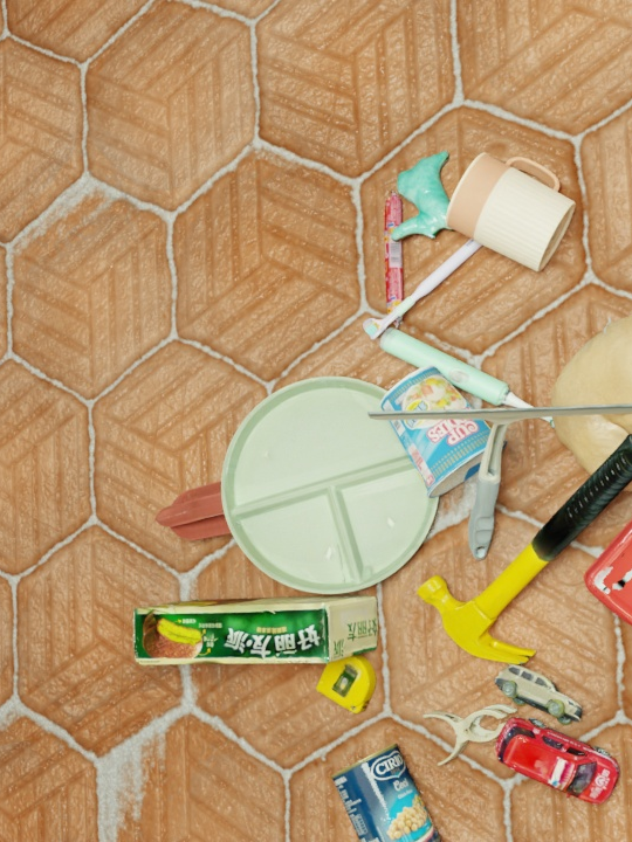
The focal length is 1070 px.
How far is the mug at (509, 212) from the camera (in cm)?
108.6
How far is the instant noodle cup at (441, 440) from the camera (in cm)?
108.5
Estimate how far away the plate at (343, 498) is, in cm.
113.4
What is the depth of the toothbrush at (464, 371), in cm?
111.1
